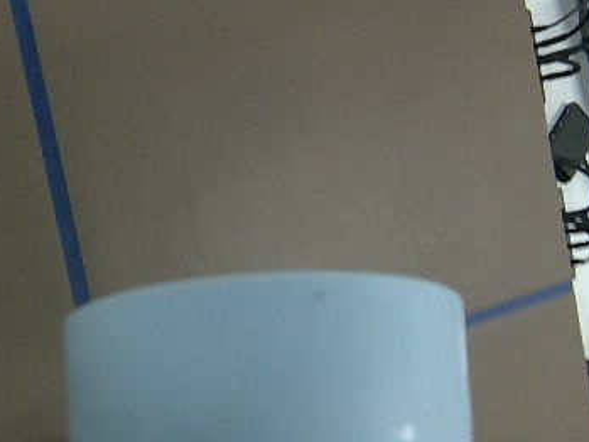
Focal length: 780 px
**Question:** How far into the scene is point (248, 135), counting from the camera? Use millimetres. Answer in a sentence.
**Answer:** Relative to the camera, point (248, 135) sits at a depth of 495mm.

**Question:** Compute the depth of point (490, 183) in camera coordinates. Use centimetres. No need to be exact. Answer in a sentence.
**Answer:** Along the camera's viewing axis, point (490, 183) is 61cm out.

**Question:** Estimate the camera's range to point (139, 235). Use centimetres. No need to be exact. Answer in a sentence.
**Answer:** Point (139, 235) has a depth from the camera of 45cm.

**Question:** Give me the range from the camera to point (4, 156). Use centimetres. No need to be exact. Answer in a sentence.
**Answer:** Looking through the camera, point (4, 156) is about 41cm away.

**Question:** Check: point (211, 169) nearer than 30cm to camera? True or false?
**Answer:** False.

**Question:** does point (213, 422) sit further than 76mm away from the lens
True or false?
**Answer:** True.

